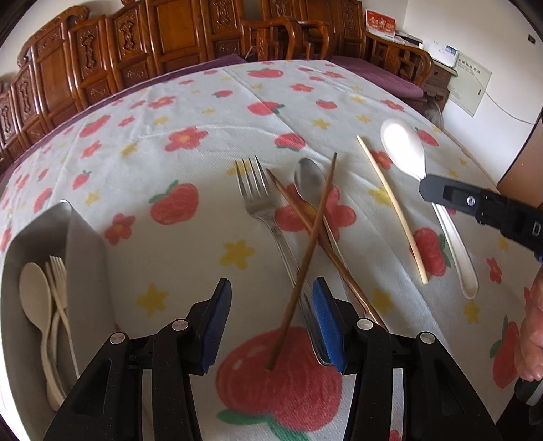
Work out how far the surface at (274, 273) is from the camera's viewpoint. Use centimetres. 15.0 centimetres.
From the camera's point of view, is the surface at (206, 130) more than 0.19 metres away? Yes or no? Yes.
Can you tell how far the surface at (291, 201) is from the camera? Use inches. 7.3 inches.
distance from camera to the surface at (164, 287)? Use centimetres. 14.1 centimetres.
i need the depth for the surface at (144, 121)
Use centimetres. 28.4 centimetres.
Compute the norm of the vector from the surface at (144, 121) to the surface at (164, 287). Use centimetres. 28.3 centimetres.
